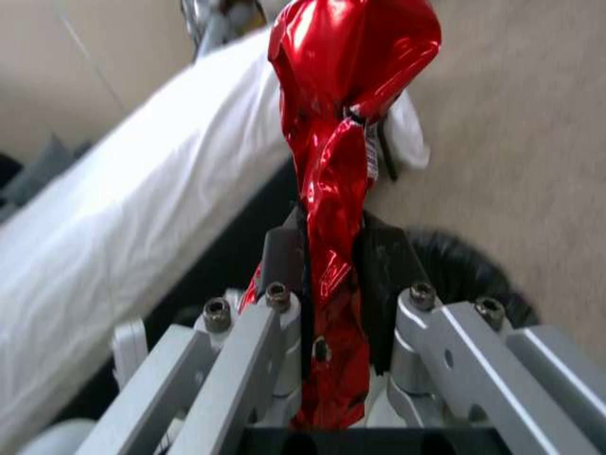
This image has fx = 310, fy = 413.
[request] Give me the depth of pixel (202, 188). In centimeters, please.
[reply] That's 76.2 centimeters.
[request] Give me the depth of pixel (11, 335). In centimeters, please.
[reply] That's 65.7 centimeters.
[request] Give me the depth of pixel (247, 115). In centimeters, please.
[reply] That's 80.8 centimeters.
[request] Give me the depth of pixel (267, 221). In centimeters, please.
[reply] That's 88.2 centimeters.
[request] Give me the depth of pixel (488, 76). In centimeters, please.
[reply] That's 122.5 centimeters.
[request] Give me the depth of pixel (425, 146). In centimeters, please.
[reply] That's 107.4 centimeters.
